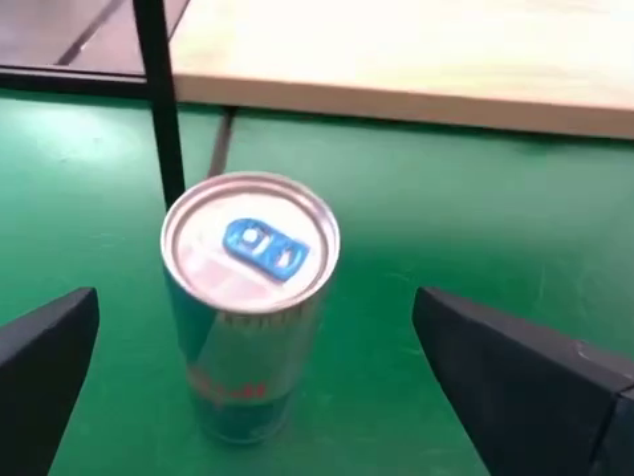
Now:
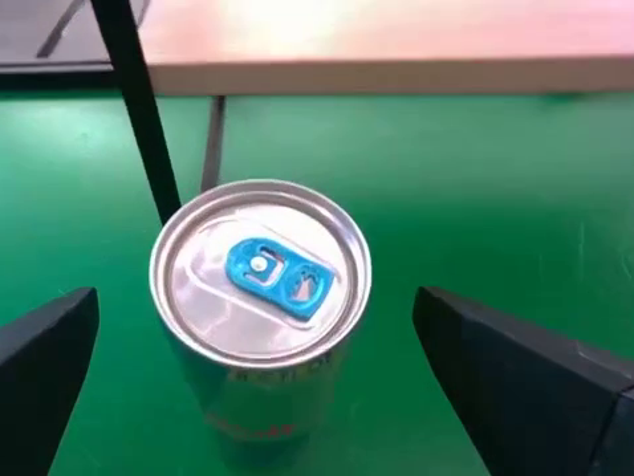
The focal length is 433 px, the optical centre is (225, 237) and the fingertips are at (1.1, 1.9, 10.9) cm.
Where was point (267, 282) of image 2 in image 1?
[255, 250]
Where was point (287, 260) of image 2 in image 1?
[272, 236]
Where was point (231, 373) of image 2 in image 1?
[219, 315]
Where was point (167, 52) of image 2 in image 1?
[191, 66]
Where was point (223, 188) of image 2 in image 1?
[224, 178]
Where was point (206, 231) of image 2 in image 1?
[208, 209]
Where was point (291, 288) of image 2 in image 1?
[274, 256]
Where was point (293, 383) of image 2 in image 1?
[269, 332]
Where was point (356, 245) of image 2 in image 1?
[328, 227]
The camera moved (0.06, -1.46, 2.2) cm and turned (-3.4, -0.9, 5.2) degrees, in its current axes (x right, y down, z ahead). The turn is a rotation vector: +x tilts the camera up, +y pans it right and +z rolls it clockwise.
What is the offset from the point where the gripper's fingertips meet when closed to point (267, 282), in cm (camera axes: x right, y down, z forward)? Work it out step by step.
Match in image 1: (255, 250)
Lens distortion: small
With the camera's turn undone = (255, 250) rotated by (3.4, 0.9, -5.2) degrees = (262, 221)
Parallax in y = 221 - 282 = -61 px
Pixels from centre = 221 - 237 = -16 px
Depth = (focal length · move down - pixels from centre · move ahead) / parallax = (433 · (-1.46) - (-16) · 2.2) / (-61) = (-632.18 - (-35.2)) / (-61) = -596.98 / (-61) = 9.8 cm
Right of the camera = (x - centre x) · depth / focal length = (267 - 225) · 9.8 / 433 = 1.0 cm
Down from the camera = (y - centre y) · depth / focal length = (282 - 237) · 9.8 / 433 = 1.0 cm
From the fingertips = (right, down, depth) - fingertips = (1.0, 1.0, 9.8) - (1.1, 1.9, 10.9) = (-0.1, -0.9, -1.1) cm
If I closed now, would that point be between the fingertips? maybe
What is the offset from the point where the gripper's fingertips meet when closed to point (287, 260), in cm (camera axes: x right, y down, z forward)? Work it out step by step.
Match in image 1: (272, 236)
Lens distortion: small
With the camera's turn undone = (272, 236) rotated by (3.4, 0.9, -5.2) degrees = (278, 206)
Parallax in y = 206 - 260 = -54 px
Pixels from centre = 206 - 237 = -31 px
Depth = (focal length · move down - pixels from centre · move ahead) / parallax = (433 · (-1.46) - (-31) · 2.2) / (-54) = (-632.18 - (-68.2)) / (-54) = -563.98 / (-54) = 10.4 cm
Right of the camera = (x - centre x) · depth / focal length = (287 - 225) · 10.4 / 433 = 1.5 cm
Down from the camera = (y - centre y) · depth / focal length = (260 - 237) · 10.4 / 433 = 0.6 cm
From the fingertips = (right, down, depth) - fingertips = (1.5, 0.6, 10.4) - (1.1, 1.9, 10.9) = (0.4, -1.3, -0.5) cm
If I closed now, would that point be between the fingertips? maybe
